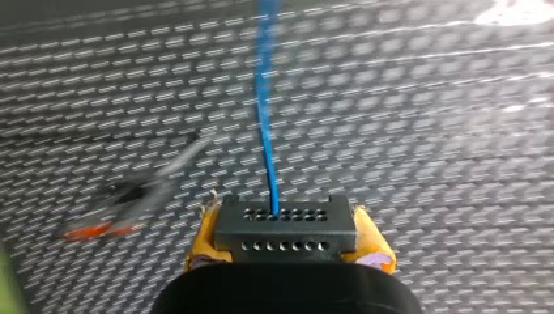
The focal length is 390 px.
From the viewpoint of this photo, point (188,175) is 34.8 centimeters away.
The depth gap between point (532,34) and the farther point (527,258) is 5.8 centimeters.
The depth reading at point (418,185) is 31.7 centimeters.
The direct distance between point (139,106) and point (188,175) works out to 7.2 centimeters.
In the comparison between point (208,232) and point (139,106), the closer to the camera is point (208,232).
